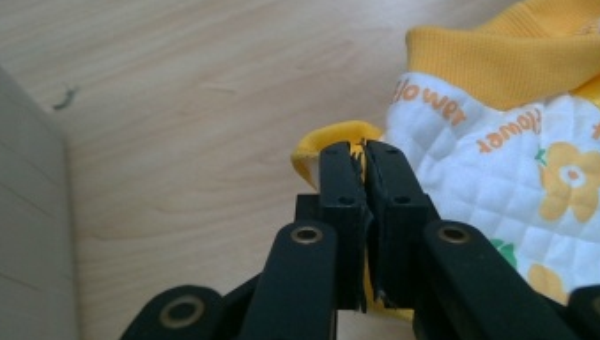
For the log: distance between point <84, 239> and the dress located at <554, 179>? 7.7 inches
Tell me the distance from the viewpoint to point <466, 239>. 2.6 inches
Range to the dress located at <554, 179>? 5.0 inches
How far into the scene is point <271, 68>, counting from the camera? 8.6 inches
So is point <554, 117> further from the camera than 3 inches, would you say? Yes
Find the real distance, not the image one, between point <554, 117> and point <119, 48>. 9.5 inches
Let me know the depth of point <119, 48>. 9.7 inches
